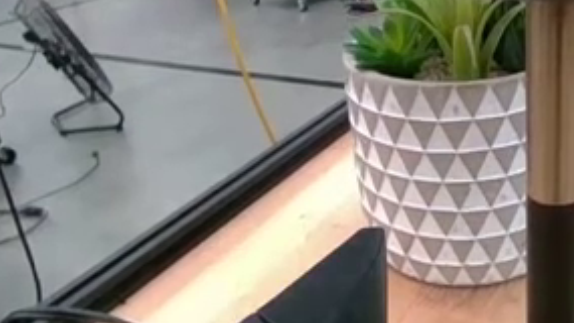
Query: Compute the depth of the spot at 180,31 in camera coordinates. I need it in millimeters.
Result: 3989 mm.
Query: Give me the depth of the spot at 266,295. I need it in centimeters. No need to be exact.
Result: Roughly 42 cm.
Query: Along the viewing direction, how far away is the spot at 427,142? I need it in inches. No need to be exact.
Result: That's 13 in.
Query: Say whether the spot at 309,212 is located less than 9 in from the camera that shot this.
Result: no
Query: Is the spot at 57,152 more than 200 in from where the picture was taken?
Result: no
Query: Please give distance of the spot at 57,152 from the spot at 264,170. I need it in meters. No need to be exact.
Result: About 2.35 m apart.
